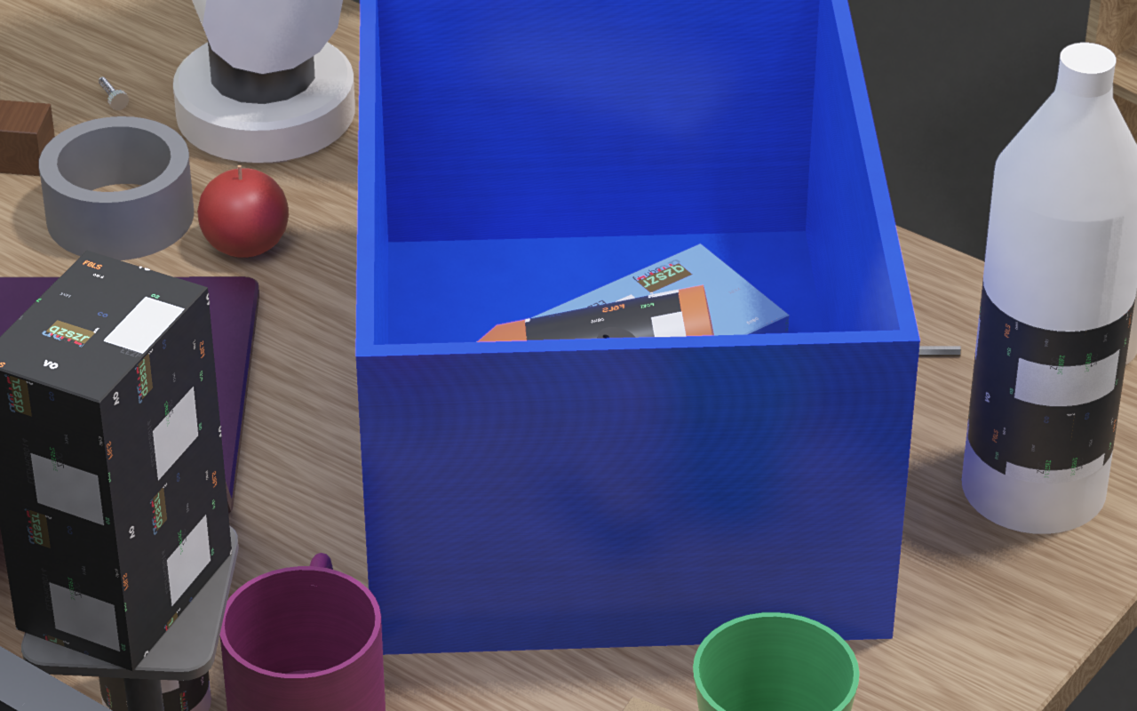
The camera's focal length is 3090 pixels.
Input: Is the bottle at column 1055, row 307 nearer the camera than the box at column 110, row 459, or is it the reverse?
Output: box
Input: whats closer to the camera the spot at column 894, row 134 or the spot at column 613, row 256
Output: spot at column 613, row 256
Input: Length of the straight line joining the box at column 110, row 459 and the bottle at column 1055, row 307 (metres)? Just the number.
Output: 0.59
Input: In terms of distance from the camera, does the bolt at column 115, row 96 exceed the spot at column 946, row 586? Reply YES or NO.
Output: YES
